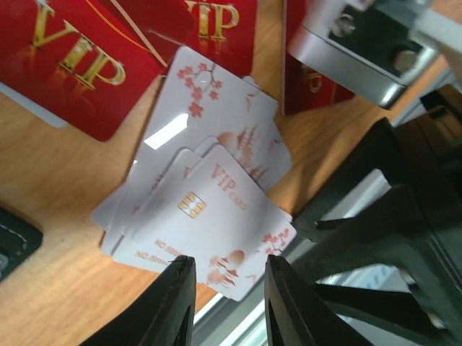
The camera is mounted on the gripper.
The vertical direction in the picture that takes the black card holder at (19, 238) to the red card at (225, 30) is up.
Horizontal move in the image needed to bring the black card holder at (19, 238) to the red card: right.
